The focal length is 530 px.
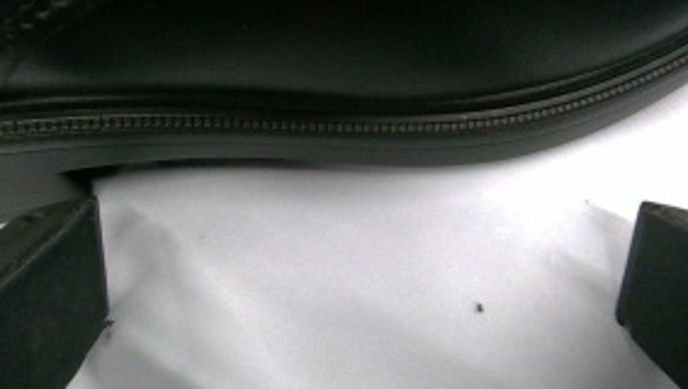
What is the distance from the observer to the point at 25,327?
62mm

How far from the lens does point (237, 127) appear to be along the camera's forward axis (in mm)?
88

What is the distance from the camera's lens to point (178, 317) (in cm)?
10.0

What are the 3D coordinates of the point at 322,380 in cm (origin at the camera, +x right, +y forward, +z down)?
(-0.4, 9.7, 3.4)

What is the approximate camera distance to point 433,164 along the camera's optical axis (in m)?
0.107

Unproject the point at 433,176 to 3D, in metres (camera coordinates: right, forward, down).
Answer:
(0.019, 0.113, -0.004)

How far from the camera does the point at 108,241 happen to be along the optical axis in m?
0.101

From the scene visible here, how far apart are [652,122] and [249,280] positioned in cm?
9.4

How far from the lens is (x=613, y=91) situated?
0.105m

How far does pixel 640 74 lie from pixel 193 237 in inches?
3.70

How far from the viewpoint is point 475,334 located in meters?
0.101

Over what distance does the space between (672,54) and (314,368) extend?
3.60 inches

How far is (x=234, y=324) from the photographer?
100 millimetres

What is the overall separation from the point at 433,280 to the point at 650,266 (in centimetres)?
3.6

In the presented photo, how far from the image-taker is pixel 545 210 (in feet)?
0.365

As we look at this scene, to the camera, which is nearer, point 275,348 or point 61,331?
point 61,331

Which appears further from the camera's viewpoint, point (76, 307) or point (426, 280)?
point (426, 280)

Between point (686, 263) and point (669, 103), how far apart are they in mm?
60

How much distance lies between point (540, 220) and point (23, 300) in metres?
0.093

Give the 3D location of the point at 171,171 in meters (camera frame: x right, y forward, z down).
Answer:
(-0.037, 0.111, -0.005)
